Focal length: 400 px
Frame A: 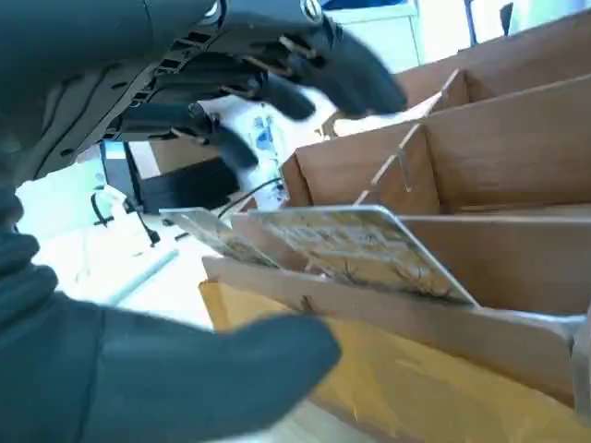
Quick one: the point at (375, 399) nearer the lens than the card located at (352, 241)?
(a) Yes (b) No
b
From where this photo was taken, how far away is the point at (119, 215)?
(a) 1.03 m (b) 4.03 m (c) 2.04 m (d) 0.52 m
d
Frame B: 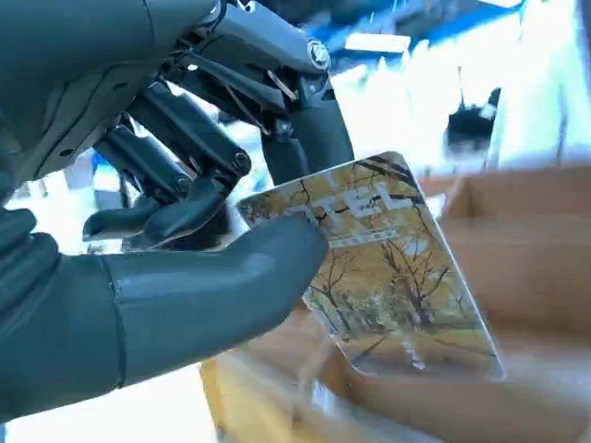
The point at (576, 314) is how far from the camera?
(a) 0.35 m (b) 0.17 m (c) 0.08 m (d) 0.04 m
b
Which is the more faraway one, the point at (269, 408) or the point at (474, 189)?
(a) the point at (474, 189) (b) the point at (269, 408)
a
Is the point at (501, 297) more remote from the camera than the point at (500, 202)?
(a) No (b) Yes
a
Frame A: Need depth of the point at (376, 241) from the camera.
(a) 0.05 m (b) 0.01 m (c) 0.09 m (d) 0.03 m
c
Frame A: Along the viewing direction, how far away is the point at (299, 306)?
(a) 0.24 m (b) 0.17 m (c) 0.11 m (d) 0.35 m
b
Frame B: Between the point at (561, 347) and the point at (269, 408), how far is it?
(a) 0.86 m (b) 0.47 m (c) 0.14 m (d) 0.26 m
c
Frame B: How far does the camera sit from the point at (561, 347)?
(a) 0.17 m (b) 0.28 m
a
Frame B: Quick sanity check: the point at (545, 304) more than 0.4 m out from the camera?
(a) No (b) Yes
a
